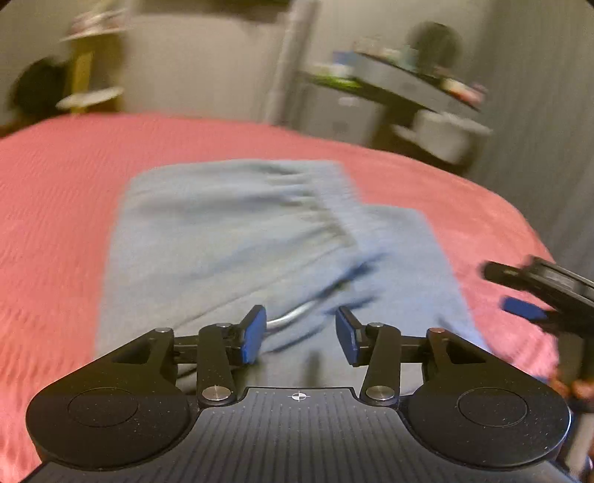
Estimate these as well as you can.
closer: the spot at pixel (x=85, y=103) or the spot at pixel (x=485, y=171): spot at pixel (x=85, y=103)
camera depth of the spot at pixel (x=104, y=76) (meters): 1.14
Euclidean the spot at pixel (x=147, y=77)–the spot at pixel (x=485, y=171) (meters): 2.20
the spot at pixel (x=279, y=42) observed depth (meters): 1.38
